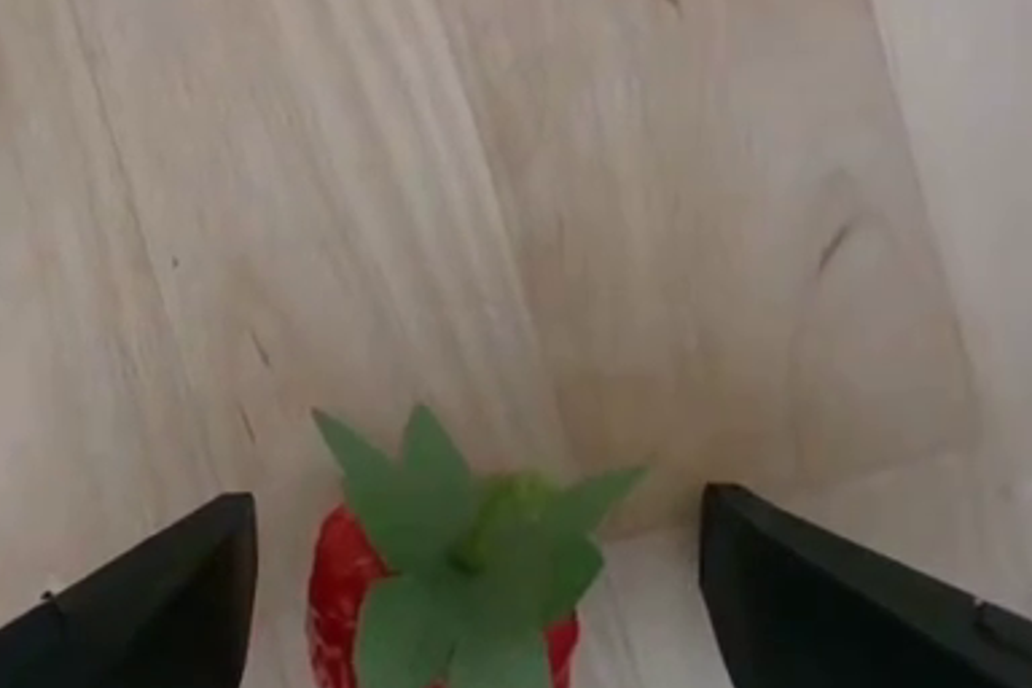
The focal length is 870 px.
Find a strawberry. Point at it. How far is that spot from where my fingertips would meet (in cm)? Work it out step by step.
Where the fingertips would meet: at (474, 526), depth ≈ 10.9 cm
Strawberry: at (455, 571), depth ≈ 9.7 cm
Forward = object depth - fingertip depth = 9.7 - 10.9 = -1.2 cm
Right of the fingertips ≈ -0.3 cm
Down from the fingertips ≈ 0.3 cm
Straight-line distance = sqrt(forward^2 + right^2 + down^2) = sqrt((-1.2)^2 + (-0.3)^2 + 0.3^2) = 1.3 cm
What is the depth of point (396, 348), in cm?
11.2
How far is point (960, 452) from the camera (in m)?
0.104
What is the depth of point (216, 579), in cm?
8.7
